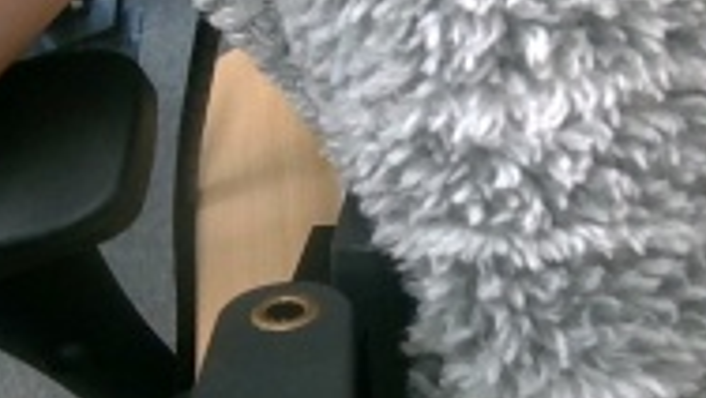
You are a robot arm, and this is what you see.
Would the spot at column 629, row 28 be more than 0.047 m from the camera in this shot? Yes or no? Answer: Yes
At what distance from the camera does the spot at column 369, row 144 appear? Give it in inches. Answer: That's 2.9 in.
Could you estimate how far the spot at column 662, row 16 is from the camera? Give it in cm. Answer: About 6.6 cm from the camera.
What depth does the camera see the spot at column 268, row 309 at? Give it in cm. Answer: Somewhere near 7.9 cm.
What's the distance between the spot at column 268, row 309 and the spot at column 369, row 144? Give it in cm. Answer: roughly 1.8 cm
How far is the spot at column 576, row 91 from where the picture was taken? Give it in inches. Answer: Roughly 2.6 in.
